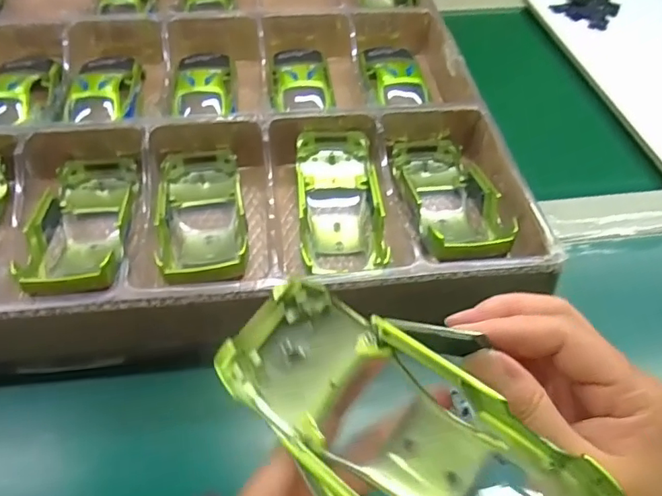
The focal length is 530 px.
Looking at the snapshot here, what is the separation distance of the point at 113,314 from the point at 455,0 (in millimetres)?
540

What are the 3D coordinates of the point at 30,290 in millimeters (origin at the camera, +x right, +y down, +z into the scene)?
(-160, 22, 281)

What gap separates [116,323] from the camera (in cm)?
28.1

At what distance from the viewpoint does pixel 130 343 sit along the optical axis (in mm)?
296

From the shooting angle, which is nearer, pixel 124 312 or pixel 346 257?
pixel 124 312

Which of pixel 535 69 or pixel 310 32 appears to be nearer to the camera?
pixel 310 32

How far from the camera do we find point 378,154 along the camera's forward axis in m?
0.37

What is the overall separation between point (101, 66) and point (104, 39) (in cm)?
3.3

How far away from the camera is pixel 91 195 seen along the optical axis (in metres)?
0.37

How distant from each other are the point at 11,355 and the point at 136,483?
227 millimetres

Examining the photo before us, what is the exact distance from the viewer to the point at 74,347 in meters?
0.29

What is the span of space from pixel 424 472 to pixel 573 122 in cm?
42.4

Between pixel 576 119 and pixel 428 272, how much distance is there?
1.005 ft

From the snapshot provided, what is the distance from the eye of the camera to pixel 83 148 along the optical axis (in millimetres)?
377

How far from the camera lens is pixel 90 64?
44.6 centimetres

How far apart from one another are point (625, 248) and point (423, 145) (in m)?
0.16

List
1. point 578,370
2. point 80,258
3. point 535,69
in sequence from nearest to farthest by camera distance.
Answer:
point 578,370
point 80,258
point 535,69

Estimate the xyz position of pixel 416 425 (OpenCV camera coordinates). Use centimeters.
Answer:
(3.1, 6.5, 19.4)

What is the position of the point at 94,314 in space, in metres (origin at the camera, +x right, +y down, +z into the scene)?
(-0.123, 0.035, 0.274)

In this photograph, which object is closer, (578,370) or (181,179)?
(578,370)

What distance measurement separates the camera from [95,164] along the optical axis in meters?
0.38

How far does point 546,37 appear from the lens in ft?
1.83

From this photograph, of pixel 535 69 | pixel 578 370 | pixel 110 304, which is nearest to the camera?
pixel 578 370
